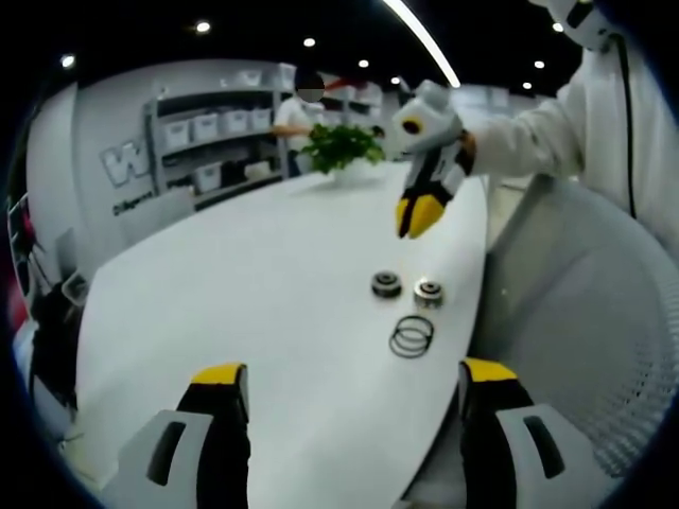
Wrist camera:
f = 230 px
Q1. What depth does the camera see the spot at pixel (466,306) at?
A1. ~10.4 inches

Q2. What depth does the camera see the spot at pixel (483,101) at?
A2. ~131.0 inches

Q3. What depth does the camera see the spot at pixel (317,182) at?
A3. ~44.7 inches

